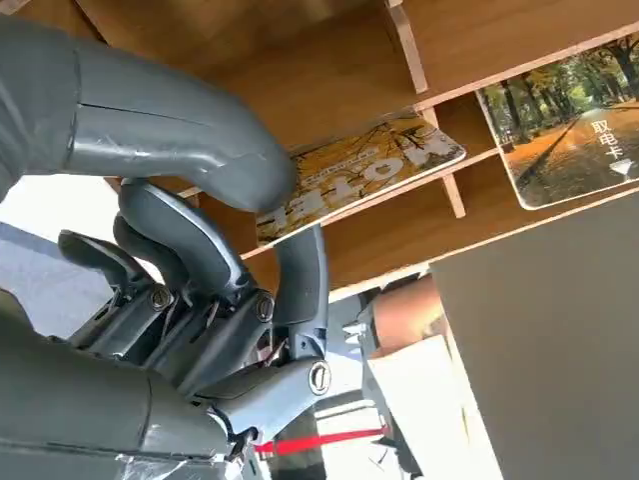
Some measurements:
From the viewpoint of this photo, the spot at pixel (365,232) is 7.0 in away.
The distance between the lens and the spot at pixel (407,107) is 5.2 in.
The distance between the lens and the spot at pixel (430,192) is 7.0 in.
The depth of the spot at pixel (384,264) is 6.6 in.
Measured from the camera, the spot at pixel (350,284) is 6.7 in away.
The spot at pixel (446,204) is at a depth of 6.7 in.
A string stretched from the spot at pixel (430,192) to the spot at pixel (446,204) would measure 0.4 in.
